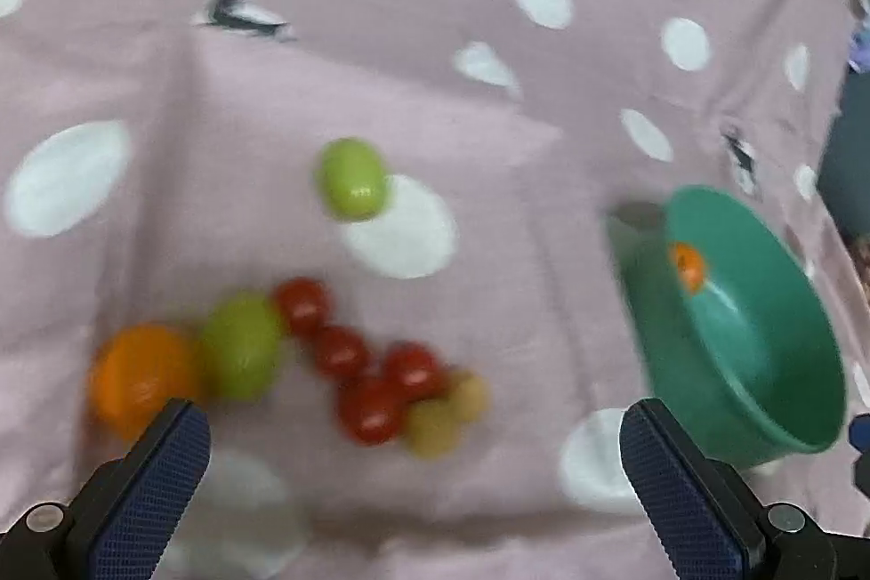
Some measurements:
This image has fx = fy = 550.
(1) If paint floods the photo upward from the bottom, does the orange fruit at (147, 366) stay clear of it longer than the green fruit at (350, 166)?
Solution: No.
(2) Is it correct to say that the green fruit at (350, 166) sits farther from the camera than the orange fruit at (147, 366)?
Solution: Yes.
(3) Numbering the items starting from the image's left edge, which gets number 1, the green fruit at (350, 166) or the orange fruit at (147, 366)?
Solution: The orange fruit.
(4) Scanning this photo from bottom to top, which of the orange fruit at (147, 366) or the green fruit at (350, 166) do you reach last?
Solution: The green fruit.
